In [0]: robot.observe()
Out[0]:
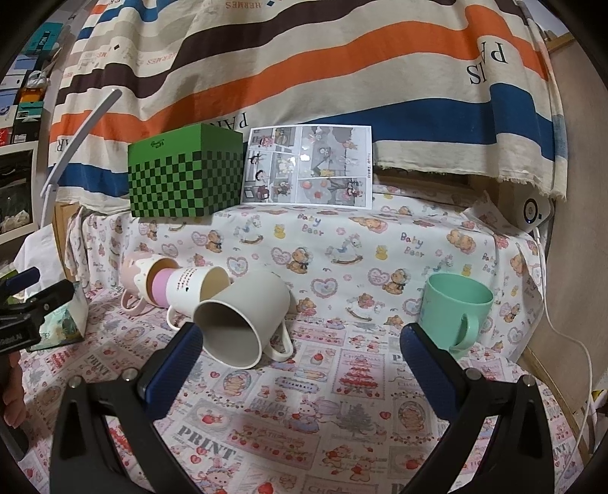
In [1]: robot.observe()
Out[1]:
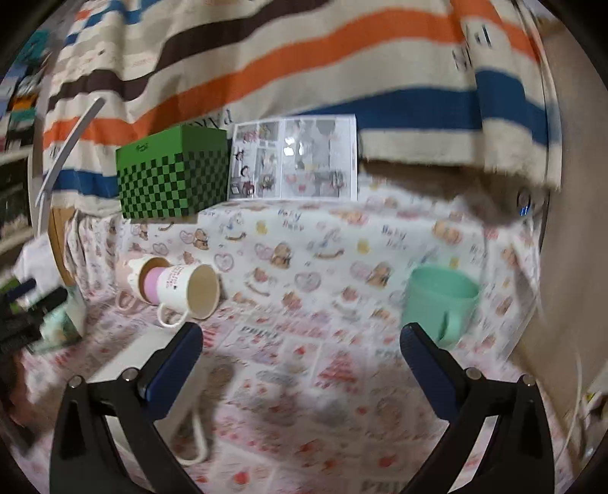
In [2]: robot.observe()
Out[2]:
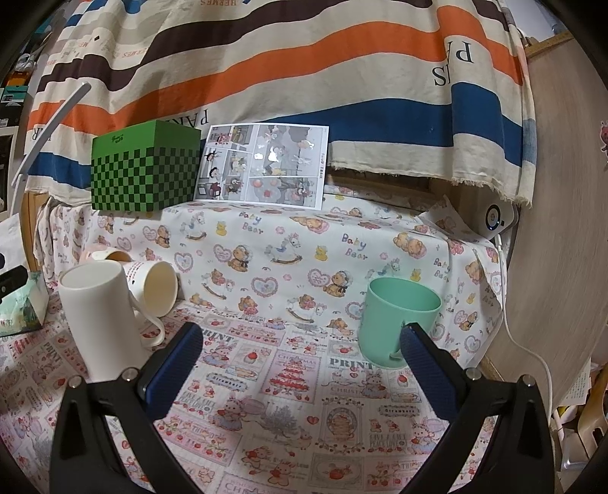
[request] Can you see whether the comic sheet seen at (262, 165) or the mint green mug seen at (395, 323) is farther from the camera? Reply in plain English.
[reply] The comic sheet lies farther out.
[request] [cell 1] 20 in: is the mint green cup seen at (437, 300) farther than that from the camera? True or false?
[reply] false
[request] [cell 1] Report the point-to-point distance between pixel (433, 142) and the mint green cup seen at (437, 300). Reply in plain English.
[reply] Straight line: 8.0 in.
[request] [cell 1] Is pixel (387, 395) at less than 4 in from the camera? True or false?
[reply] false
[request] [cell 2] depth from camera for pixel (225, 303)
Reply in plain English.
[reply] The camera is 12.9 in from pixel (225, 303).
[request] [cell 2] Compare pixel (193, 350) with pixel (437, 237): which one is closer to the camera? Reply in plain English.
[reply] Pixel (193, 350) is closest.
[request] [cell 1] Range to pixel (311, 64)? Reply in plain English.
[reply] It's roughly 12.1 in from the lens.
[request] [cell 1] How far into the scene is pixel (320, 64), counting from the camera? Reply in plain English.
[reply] Roughly 12.0 in from the viewpoint.
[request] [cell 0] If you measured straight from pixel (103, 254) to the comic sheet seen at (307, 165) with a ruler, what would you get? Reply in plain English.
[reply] Roughly 20.5 in.
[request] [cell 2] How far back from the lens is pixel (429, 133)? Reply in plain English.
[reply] 9.6 in, roughly.
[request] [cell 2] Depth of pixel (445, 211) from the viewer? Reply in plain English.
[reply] I'd estimate 13.6 in.
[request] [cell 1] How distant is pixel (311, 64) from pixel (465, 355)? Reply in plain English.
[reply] Best guess: 20.0 in.
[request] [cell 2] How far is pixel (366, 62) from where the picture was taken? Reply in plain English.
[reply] I'd estimate 9.4 in.
